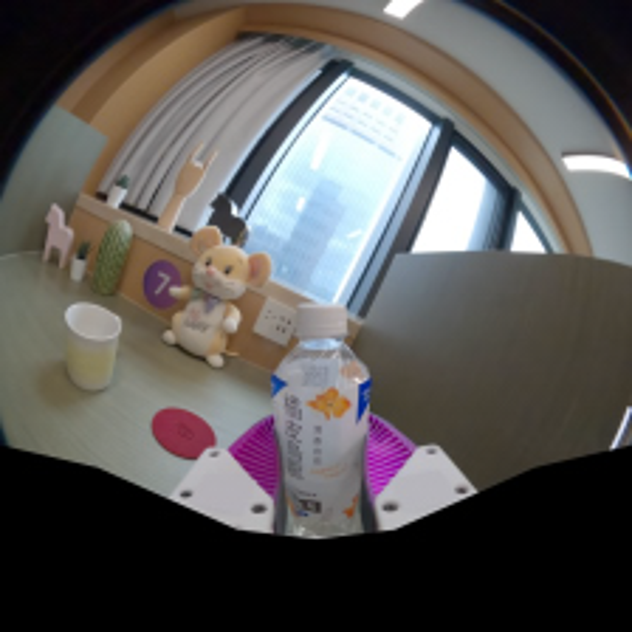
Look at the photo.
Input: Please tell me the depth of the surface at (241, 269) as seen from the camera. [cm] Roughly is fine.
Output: about 46 cm
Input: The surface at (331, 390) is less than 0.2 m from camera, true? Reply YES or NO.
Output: YES
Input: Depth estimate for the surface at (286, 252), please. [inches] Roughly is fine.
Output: about 47 in
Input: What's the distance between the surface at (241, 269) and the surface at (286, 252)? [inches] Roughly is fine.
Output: about 30 in
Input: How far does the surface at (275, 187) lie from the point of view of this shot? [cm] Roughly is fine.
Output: about 110 cm
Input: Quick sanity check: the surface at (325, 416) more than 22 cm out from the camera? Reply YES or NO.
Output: NO
